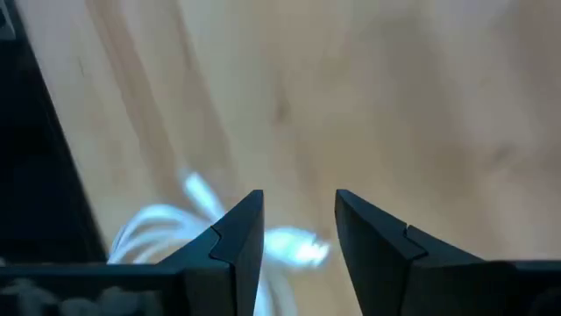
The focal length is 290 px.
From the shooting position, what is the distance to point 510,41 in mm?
141

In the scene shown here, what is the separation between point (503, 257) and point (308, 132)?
0.13 m

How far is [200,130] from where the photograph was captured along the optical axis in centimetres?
19.9

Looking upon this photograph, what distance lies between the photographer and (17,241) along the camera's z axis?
25.9cm

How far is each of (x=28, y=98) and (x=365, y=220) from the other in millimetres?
291

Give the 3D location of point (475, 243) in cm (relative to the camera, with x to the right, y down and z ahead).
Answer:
(10.8, 4.7, 15.5)

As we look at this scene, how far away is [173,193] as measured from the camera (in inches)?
8.29

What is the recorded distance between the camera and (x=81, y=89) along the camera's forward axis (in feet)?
0.74

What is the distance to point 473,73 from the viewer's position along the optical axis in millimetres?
147

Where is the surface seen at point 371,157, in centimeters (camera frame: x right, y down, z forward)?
(5.4, 0.0, 16.7)

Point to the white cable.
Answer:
(166, 233)

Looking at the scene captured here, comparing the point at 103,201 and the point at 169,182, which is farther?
the point at 103,201

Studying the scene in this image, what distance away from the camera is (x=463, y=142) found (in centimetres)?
15.2

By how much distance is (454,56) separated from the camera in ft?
0.49

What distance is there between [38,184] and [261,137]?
21.0 cm

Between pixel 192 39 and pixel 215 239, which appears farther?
pixel 192 39

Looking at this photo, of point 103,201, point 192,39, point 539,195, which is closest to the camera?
point 539,195

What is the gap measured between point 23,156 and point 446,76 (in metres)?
0.33
